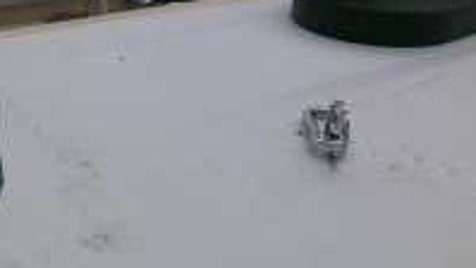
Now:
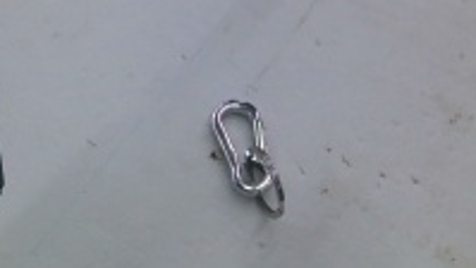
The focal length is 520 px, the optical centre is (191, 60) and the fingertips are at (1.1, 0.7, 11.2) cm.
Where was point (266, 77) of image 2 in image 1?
[360, 109]
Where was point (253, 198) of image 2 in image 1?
[325, 156]
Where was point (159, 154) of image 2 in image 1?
[255, 124]
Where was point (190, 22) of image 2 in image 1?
[305, 78]
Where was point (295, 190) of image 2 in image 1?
[365, 162]
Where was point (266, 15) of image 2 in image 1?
[370, 85]
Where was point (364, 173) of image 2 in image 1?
[434, 168]
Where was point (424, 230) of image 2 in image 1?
out of view
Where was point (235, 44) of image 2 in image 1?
[339, 91]
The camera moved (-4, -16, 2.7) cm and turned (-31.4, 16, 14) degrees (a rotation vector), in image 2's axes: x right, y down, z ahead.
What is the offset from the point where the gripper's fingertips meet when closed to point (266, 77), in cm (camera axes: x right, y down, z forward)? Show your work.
Match in image 1: (360, 109)
Lens distortion: small
With the camera's turn undone = (360, 109) rotated by (31.4, -16, -14) degrees = (188, -217)
Shift in y = -217 - 77 = -294 px
Pixels from centre = -217 - 60 = -277 px
Depth = (focal length * move down - pixels from centre * move ahead) / shift = (520 * (-16) - (-277) * 2.7) / (-294) = (-8320 - (-747.9)) / (-294) = -7572.1 / (-294) = 25.8 cm
Right of the camera = (x - centre x) * depth / focal length = (266 - 191) * 25.8 / 520 = 3.7 cm
Down from the camera = (y - centre y) * depth / focal length = (77 - 60) * 25.8 / 520 = 0.8 cm
From the fingertips = (right, down, depth) - fingertips = (3.7, 0.8, 25.8) - (1.1, 0.7, 11.2) = (2.6, 0.1, 14.6) cm
Between the fingers? no
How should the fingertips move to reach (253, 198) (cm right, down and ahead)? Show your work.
Match in image 1: (325, 156)
Lens distortion: small
With the camera's turn undone = (325, 156) rotated by (31.4, -16, -14) degrees = (161, -155)
Shift in y = -155 - 198 = -353 px
Pixels from centre = -155 - 60 = -215 px
Depth = (focal length * move down - pixels from centre * move ahead) / shift = (520 * (-16) - (-215) * 2.7) / (-353) = (-8320 - (-580.5)) / (-353) = -7739.5 / (-353) = 21.9 cm
Right of the camera = (x - centre x) * depth / focal length = (253 - 191) * 21.9 / 520 = 2.6 cm
Down from the camera = (y - centre y) * depth / focal length = (198 - 60) * 21.9 / 520 = 5.8 cm
From the fingertips = (right, down, depth) - fingertips = (2.6, 5.8, 21.9) - (1.1, 0.7, 11.2) = (1.5, 5.1, 10.7) cm
Between the fingers? no
